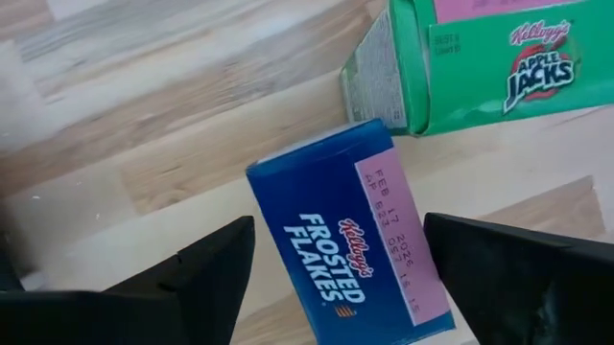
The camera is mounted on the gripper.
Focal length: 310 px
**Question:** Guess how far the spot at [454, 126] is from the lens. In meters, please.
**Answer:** Roughly 0.083 meters.

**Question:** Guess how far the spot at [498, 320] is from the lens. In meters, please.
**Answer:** Roughly 0.071 meters.

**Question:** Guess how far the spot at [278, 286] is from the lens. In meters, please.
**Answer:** Roughly 0.204 meters.

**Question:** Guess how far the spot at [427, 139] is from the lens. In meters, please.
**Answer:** Roughly 0.194 meters.

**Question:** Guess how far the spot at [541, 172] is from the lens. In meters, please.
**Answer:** Roughly 0.205 meters.

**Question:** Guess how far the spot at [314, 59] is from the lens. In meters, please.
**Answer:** Roughly 0.180 meters.

